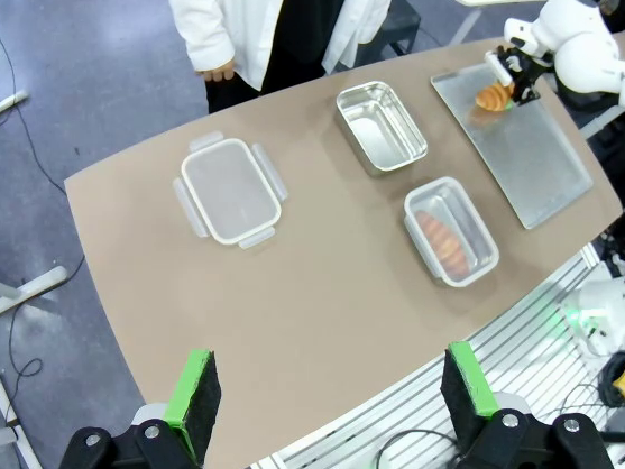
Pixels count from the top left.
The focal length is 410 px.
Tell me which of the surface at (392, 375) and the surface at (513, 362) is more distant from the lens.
The surface at (513, 362).
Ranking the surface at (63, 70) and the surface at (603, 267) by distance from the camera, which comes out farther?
The surface at (63, 70).
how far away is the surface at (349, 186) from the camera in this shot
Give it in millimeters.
754 millimetres.
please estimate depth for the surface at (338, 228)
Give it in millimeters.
726 millimetres.
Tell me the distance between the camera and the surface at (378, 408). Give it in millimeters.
769 millimetres.
